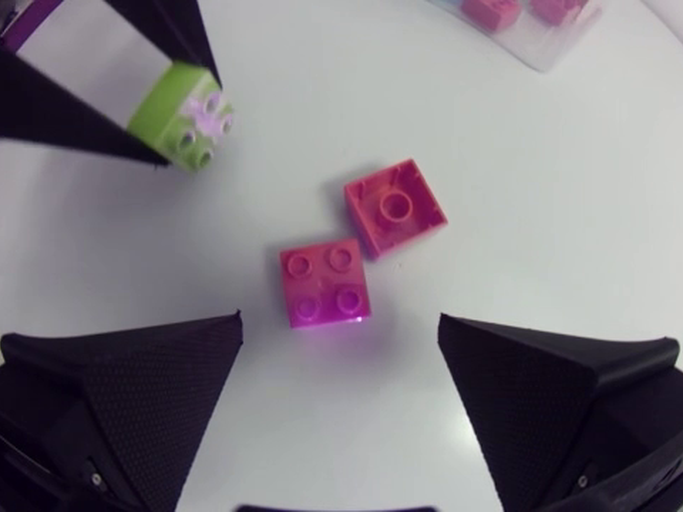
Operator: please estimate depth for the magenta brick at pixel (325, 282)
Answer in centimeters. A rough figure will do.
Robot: roughly 12 cm
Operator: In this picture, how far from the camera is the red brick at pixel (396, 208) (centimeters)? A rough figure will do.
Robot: roughly 13 cm
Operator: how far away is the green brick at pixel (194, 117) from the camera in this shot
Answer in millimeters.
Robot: roughly 95 mm
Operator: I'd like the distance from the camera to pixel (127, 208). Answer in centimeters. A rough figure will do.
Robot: roughly 15 cm
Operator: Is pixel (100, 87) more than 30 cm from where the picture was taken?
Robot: no
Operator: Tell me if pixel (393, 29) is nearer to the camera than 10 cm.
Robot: no
